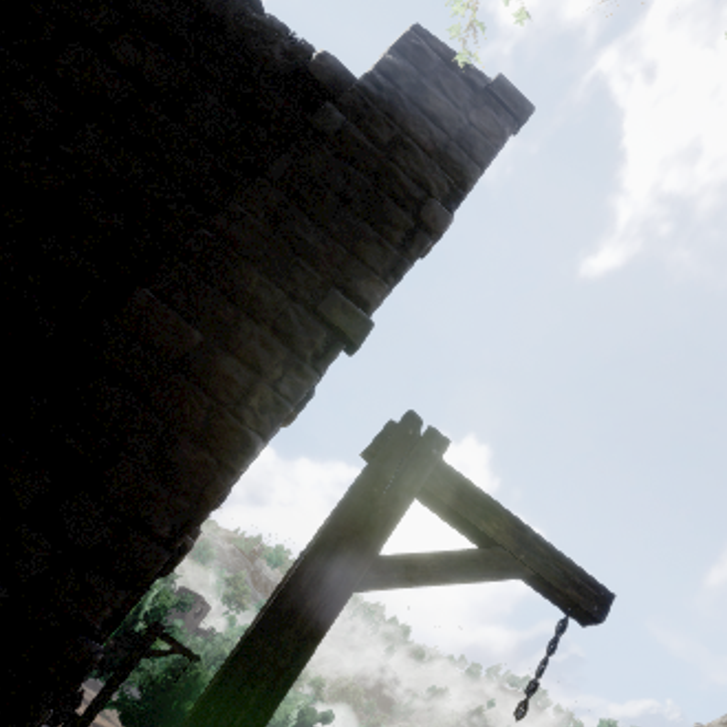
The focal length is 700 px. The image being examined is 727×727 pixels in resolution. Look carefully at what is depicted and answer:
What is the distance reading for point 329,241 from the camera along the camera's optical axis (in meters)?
5.75

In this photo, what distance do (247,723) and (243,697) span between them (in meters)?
0.11

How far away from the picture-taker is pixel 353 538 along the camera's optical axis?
10.7 feet

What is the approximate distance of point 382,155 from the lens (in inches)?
247

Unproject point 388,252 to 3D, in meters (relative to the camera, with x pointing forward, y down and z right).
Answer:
(5.91, -0.85, 0.23)

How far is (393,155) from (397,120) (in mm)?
374

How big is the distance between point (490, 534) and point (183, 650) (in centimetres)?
1656

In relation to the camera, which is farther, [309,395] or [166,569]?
[309,395]

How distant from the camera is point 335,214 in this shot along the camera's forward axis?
19.2 feet

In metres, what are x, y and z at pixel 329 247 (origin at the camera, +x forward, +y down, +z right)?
(5.72, -0.85, -0.24)

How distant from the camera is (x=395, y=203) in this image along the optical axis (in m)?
6.12

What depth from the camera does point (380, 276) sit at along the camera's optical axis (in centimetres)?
579

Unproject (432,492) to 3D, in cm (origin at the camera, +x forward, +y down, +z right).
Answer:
(353, 67, 36)

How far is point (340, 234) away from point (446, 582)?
10.6 ft

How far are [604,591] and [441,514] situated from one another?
0.99m

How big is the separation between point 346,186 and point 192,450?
255cm

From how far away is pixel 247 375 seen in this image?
5.08 m

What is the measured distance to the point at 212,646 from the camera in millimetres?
62373

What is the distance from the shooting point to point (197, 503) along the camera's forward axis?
15.1ft
